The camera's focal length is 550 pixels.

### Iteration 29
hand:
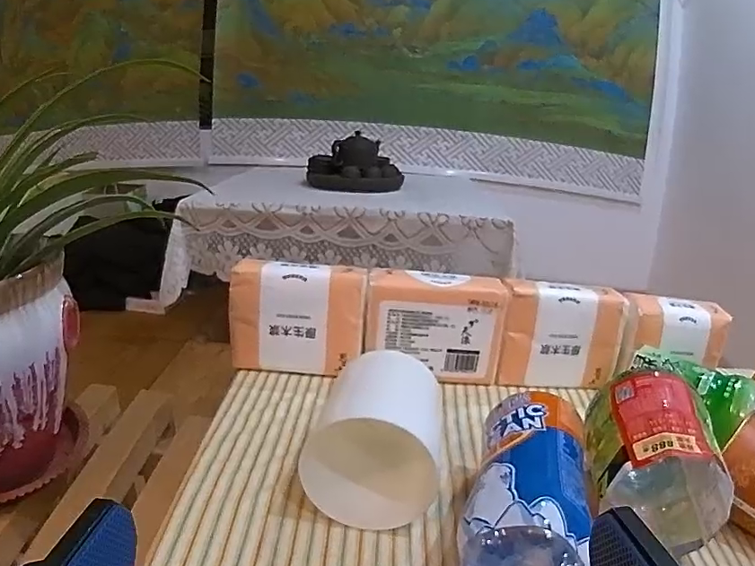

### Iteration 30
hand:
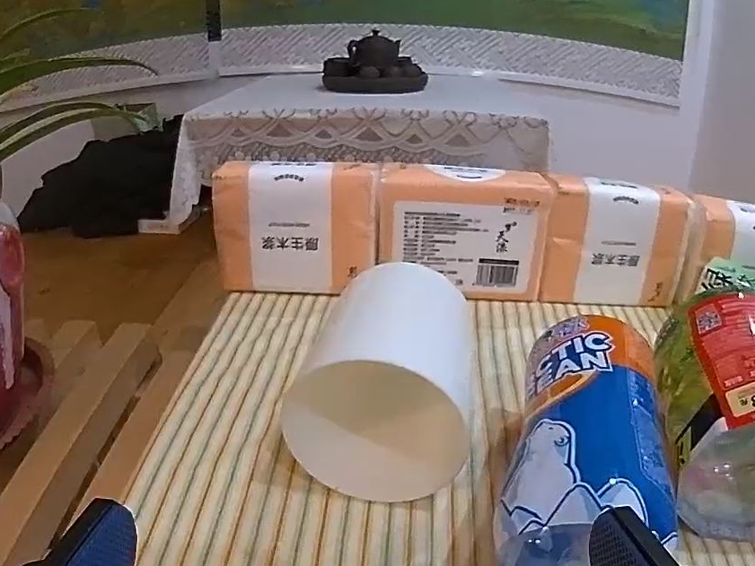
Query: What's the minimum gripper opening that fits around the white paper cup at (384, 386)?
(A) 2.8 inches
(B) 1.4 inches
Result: A
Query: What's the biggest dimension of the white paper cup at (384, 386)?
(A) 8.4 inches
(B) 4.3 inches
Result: B
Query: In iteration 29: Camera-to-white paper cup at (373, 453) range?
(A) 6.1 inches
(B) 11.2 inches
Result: B
